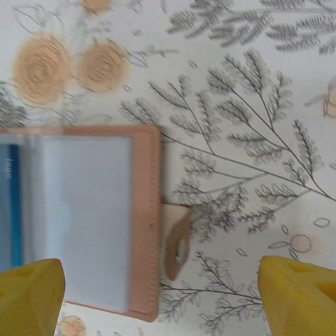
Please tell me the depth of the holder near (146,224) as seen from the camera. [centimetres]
The depth is 14.2 cm.

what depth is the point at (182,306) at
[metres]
0.150 m.

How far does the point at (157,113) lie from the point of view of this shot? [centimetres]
About 14.6 cm from the camera.

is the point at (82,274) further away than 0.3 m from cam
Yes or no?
No

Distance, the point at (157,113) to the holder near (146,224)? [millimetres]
59 mm or so.

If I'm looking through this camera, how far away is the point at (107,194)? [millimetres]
147 mm from the camera.

